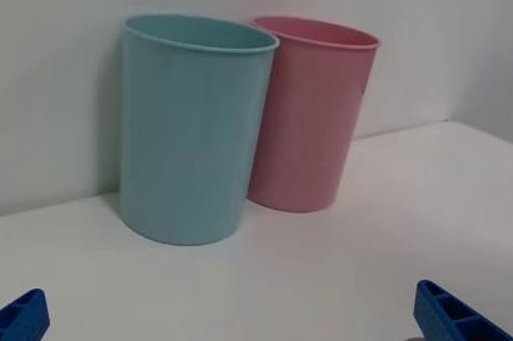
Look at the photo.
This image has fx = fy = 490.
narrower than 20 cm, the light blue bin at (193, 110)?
Yes
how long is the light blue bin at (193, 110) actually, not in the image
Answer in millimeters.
~264 mm
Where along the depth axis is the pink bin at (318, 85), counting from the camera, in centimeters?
~56.8 cm
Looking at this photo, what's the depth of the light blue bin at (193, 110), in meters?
~0.478 m
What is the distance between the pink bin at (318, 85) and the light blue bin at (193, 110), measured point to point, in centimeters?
~16.8 cm
